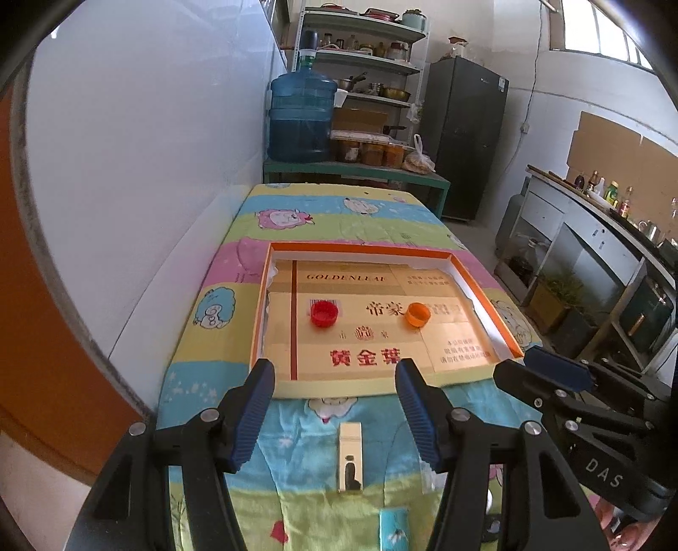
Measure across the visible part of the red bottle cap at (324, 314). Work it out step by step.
Physical span ≈ 3.5 cm
Endpoints: (324, 299), (324, 329)
Apparent span = 329 - 299 = 30 px
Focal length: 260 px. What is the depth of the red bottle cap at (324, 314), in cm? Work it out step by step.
Distance from the camera = focal length * physical span / apparent span = 260 * 3.5 / 30 = 30.3 cm
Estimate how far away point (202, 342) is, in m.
0.26
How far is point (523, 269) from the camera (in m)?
1.31
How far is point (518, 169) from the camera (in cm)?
161.4
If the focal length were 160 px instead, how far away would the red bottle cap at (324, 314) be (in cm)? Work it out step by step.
Distance from the camera = focal length * physical span / apparent span = 160 * 3.5 / 30 = 18.7 cm
